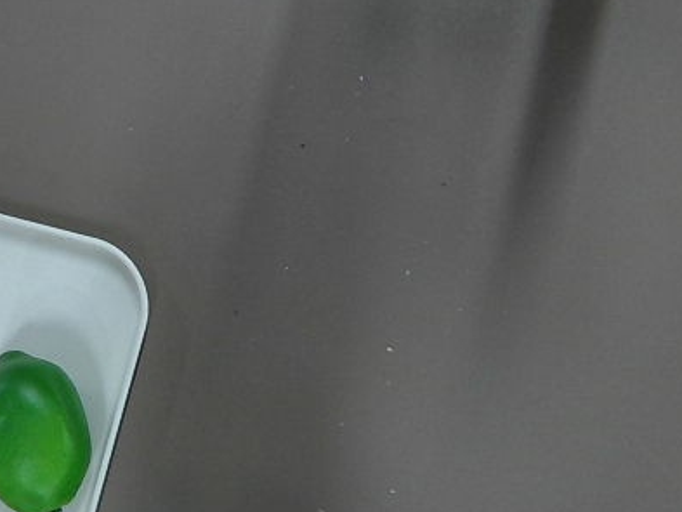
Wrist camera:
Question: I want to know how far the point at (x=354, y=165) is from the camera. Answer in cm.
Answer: It's about 38.8cm away.

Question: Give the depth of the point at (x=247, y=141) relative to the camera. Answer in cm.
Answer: The camera is 38.9cm from the point at (x=247, y=141).

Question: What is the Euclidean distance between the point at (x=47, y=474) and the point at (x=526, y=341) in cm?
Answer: ~22.3cm

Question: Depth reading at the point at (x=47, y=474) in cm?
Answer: The point at (x=47, y=474) sits about 34.1cm away.

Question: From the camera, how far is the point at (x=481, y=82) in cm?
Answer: Depth: 39.0cm.

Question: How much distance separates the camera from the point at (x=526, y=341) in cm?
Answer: Approximately 38.4cm.

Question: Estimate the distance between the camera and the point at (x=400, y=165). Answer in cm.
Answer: Depth: 38.8cm.

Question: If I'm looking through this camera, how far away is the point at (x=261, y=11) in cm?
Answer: 39.2cm.

